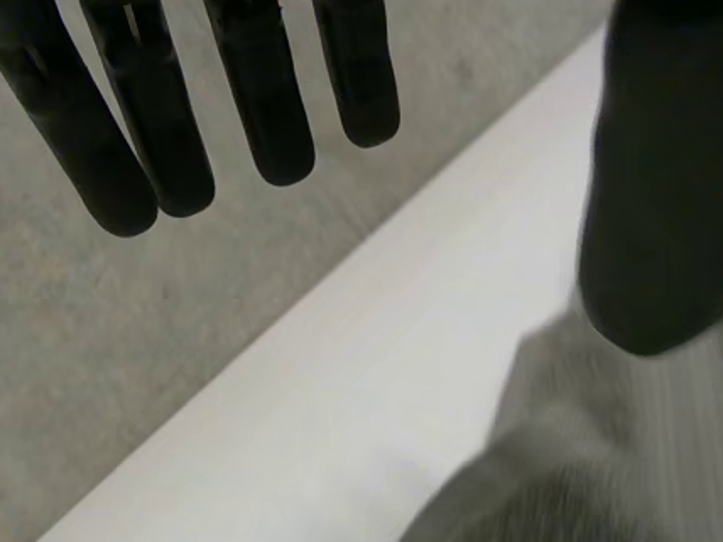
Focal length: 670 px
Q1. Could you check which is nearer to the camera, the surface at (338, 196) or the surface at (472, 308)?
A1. That would be the surface at (472, 308).

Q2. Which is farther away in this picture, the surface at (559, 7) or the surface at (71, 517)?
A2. The surface at (559, 7) is deeper.

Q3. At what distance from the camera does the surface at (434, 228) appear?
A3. Depth: 63.8cm.

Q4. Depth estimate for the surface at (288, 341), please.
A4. 63.6cm or so.

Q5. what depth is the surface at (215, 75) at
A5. I'd say 66.1cm.

